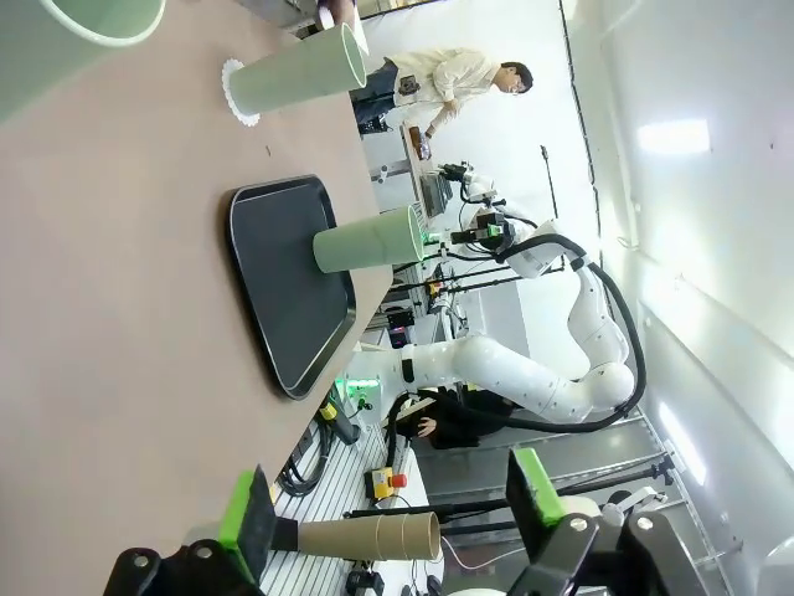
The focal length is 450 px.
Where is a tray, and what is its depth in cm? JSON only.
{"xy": [302, 307], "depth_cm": 60.7}
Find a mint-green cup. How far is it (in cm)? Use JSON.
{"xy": [387, 239], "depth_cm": 64.3}
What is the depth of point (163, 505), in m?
0.29
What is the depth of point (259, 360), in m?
0.48
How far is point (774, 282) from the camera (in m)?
1.84
